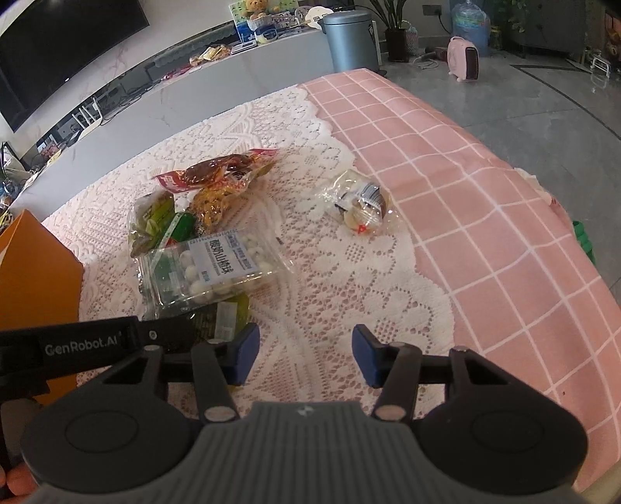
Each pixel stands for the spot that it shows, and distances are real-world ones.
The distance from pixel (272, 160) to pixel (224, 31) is one hundred sixty-seven centimetres.
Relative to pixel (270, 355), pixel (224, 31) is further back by one hundred ten centimetres.
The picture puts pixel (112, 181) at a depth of forty-two centimetres.
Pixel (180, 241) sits twenty-three centimetres from the camera.
